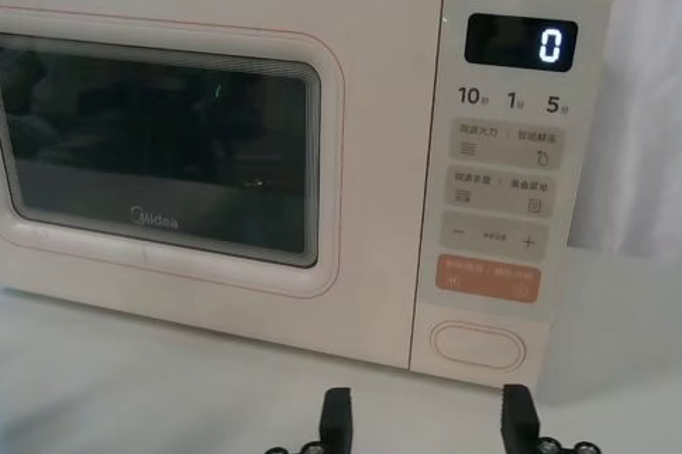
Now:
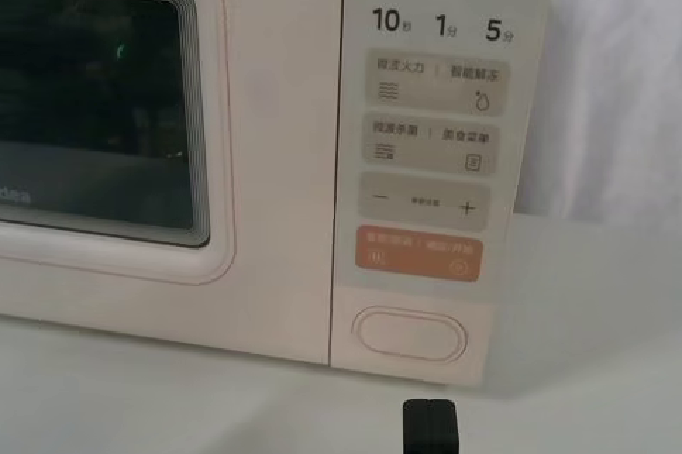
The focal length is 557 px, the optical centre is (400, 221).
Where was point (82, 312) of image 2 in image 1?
[209, 317]
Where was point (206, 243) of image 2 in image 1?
[314, 264]
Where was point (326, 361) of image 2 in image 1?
[406, 366]
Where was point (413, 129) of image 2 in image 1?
[487, 178]
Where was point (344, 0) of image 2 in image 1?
[436, 81]
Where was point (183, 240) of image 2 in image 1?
[297, 262]
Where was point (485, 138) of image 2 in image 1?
[544, 187]
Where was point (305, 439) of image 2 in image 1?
[389, 427]
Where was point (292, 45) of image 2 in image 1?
[394, 113]
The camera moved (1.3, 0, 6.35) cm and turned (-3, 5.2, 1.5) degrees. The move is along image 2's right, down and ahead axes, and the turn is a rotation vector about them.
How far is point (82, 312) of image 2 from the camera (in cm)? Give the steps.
In image 1: (209, 317)
Lens distortion: small
With the camera's turn undone = (209, 317) rotated by (3, -5.2, -1.5) degrees = (155, 296)
Parallax in x = 155 - 82 = 73 px
Pixels from centre = 155 - 400 = -245 px
Depth = (focal length * move right - pixels from centre * move ahead) / parallax = (557 * 1.3 - (-245) * 6.35) / 73 = (724.1 - (-1555.75)) / 73 = 2279.85 / 73 = 31.2 cm
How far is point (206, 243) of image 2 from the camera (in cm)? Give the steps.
In image 1: (314, 264)
Lens distortion: small
With the camera's turn undone = (314, 264) rotated by (3, -5.2, -1.5) degrees = (262, 238)
Parallax in x = 262 - 206 = 56 px
Pixels from centre = 262 - 400 = -138 px
Depth = (focal length * move right - pixels from centre * move ahead) / parallax = (557 * 1.3 - (-138) * 6.35) / 56 = (724.1 - (-876.3)) / 56 = 1600.4 / 56 = 28.6 cm
